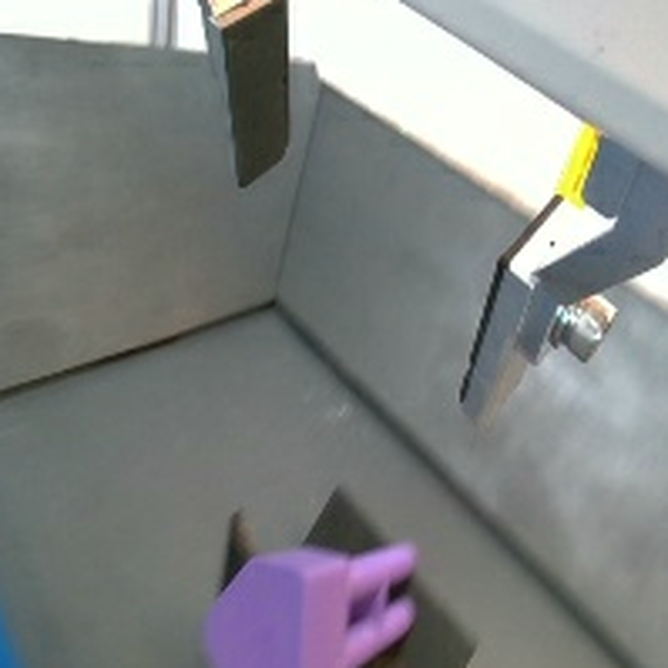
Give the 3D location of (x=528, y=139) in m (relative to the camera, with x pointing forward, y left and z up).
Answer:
(0.585, -0.213, 0.160)

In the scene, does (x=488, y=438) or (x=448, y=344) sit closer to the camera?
(x=488, y=438)

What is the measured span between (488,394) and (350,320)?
1.364 feet

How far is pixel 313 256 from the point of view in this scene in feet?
1.881

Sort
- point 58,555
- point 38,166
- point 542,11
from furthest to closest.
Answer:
point 38,166 → point 58,555 → point 542,11

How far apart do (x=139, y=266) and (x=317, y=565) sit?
327 mm

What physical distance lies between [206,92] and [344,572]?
42.7 cm

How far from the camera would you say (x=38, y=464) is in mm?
360

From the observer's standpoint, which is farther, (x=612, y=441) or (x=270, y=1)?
(x=612, y=441)

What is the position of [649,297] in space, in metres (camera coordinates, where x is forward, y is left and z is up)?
(0.457, -0.273, 0.024)

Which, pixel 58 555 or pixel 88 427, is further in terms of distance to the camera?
pixel 88 427

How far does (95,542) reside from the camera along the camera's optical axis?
0.332 meters

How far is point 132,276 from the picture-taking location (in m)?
0.463

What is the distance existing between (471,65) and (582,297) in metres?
0.569

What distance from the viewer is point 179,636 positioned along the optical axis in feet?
1.005

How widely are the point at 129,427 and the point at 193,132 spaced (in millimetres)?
235

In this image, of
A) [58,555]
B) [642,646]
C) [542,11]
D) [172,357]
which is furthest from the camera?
[172,357]

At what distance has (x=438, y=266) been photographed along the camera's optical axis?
523 millimetres

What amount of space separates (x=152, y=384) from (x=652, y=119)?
1.417 ft

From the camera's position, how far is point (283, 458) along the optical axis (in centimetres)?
43.0

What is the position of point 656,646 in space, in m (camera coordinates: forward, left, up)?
(0.374, -0.234, -0.170)

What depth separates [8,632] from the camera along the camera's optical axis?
0.281 metres

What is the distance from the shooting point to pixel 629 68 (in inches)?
2.50
